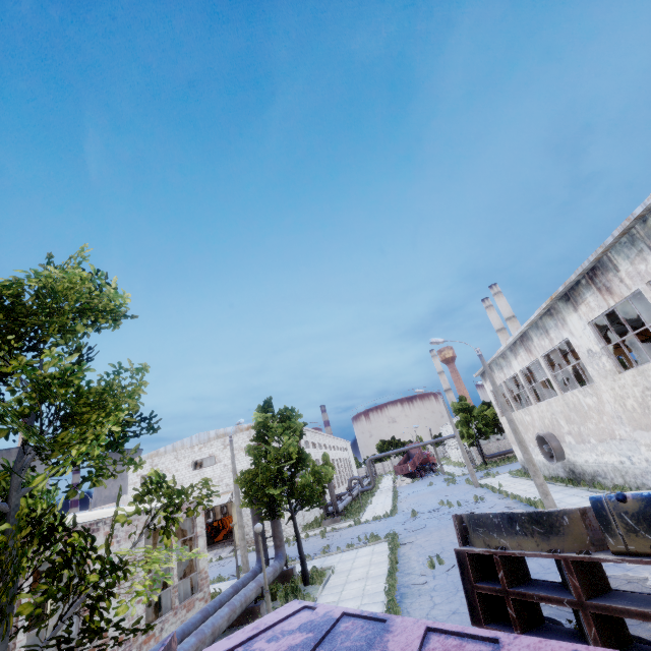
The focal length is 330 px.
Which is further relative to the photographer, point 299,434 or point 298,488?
point 299,434

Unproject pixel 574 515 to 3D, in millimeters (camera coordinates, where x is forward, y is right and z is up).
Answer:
(6145, 4695, -3581)

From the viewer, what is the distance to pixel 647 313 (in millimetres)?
26312

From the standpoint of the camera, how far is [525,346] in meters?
22.7

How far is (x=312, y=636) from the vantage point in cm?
320

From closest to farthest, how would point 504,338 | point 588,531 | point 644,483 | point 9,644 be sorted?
point 588,531 < point 9,644 < point 644,483 < point 504,338

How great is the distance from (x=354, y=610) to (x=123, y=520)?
399 cm

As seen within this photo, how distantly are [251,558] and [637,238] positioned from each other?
3115 centimetres

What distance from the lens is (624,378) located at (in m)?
14.8

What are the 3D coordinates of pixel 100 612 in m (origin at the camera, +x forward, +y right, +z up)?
(4.44, -3.07, -3.92)

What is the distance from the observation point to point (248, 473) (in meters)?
16.6

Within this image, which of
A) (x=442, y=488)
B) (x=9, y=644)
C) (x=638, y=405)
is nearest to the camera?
(x=9, y=644)

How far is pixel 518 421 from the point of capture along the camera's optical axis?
27875mm

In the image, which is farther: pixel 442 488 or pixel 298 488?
pixel 442 488

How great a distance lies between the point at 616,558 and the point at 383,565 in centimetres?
1324

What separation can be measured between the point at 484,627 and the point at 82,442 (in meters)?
8.66

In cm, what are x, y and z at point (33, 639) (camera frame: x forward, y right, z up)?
(1091, -980, -1051)

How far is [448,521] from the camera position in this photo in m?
20.9

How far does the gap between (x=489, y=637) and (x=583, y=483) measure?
80.8 feet

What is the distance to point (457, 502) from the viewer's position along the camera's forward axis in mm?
24391

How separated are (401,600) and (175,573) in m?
9.37

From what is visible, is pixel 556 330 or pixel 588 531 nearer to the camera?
pixel 588 531

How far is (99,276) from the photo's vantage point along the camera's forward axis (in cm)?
673
